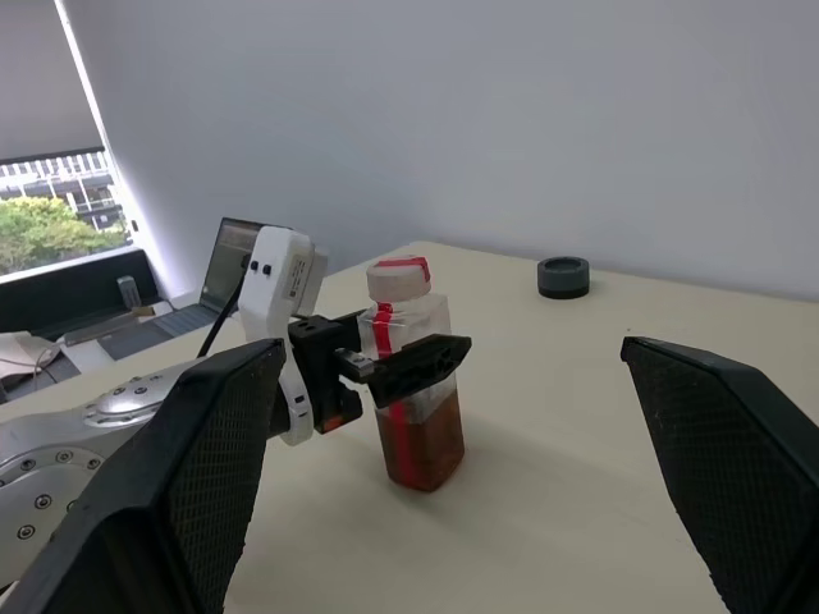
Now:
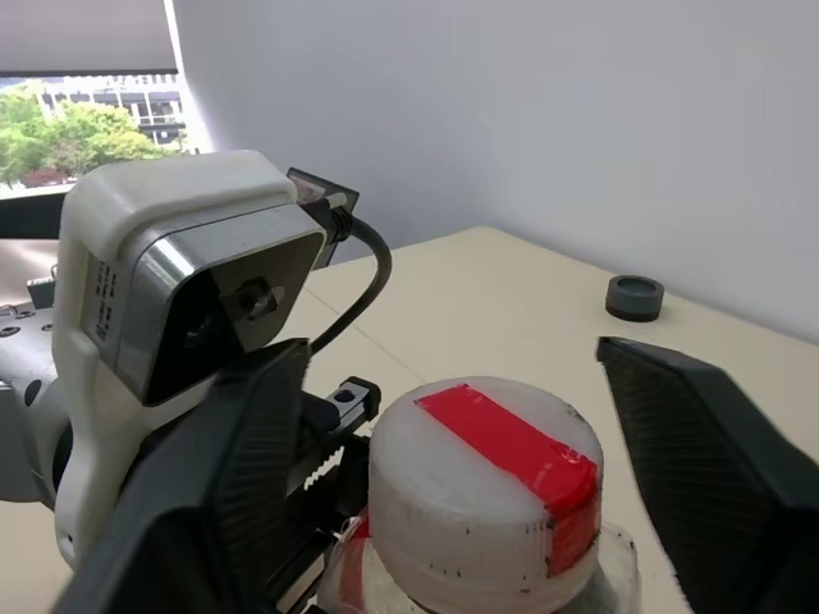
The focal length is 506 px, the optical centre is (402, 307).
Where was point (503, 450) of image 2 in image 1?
moved
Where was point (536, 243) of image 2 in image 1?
[468, 248]
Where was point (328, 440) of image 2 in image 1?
moved
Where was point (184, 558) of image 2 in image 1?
on the gripper
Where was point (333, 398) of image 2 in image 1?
moved
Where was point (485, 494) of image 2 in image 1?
moved
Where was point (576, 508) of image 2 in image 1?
on the gripper
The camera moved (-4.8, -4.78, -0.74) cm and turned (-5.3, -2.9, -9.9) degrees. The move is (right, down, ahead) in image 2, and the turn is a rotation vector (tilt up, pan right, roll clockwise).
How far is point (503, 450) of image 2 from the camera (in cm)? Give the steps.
Same point in image 1: it moved, so can't triangulate
Estimated depth ≈ 7.9 cm
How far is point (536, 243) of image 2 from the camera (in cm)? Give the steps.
Same point in image 1: (468, 248)
Lens distortion: small
Without the rotation = (468, 248) rotated by (5.3, 2.9, 9.9) degrees = (509, 214)
Shift in y = 214 - 243 = -29 px
Pixels from centre = 214 - 307 = -93 px
Depth = (focal length * move down - pixels from centre * move ahead) / shift = (506 * (-4.78) - (-93) * (-0.74)) / (-29) = (-2418.68 - 68.82) / (-29) = -2487.5 / (-29) = 85.8 cm
